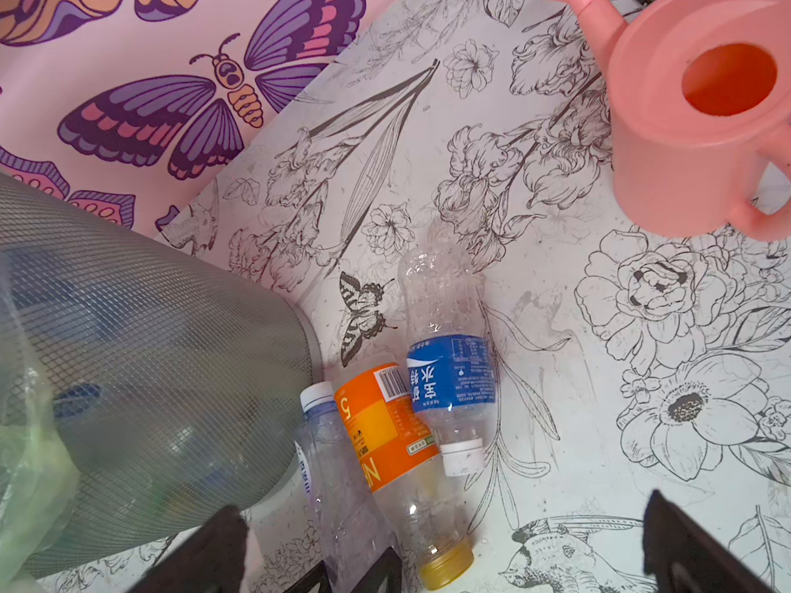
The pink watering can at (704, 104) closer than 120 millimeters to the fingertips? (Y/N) N
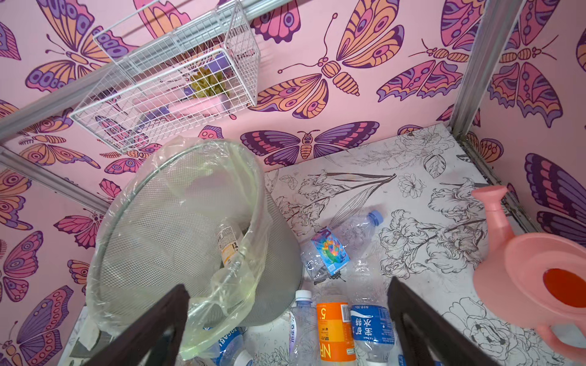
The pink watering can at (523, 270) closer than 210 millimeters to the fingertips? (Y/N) N
